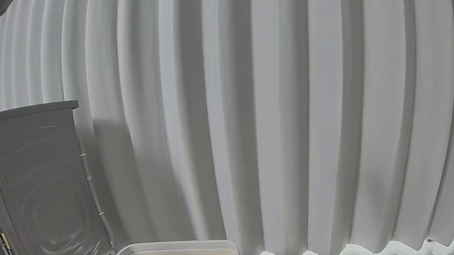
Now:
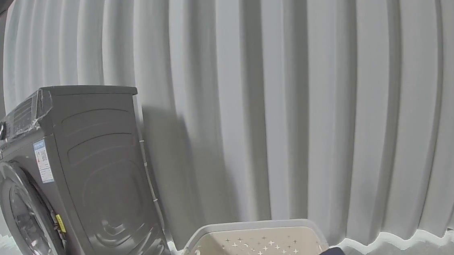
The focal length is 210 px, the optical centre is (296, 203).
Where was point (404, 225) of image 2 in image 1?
[374, 237]
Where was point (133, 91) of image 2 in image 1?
[74, 105]
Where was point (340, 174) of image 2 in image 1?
[292, 182]
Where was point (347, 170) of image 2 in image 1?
[301, 178]
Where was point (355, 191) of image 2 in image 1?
[312, 201]
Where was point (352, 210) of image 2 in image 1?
[311, 221]
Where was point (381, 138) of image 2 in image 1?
[336, 141]
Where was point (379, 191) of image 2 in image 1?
[340, 200]
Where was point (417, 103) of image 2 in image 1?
[383, 97]
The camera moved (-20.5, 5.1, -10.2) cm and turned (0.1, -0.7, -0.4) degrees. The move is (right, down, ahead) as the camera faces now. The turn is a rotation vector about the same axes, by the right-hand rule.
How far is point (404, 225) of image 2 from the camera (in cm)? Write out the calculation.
Match in image 1: (374, 237)
Lens distortion: too large to triangulate
Estimated depth ≈ 105.7 cm
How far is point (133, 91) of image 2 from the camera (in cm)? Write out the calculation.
Match in image 1: (74, 105)
Lens distortion: too large to triangulate
Estimated depth ≈ 59.9 cm
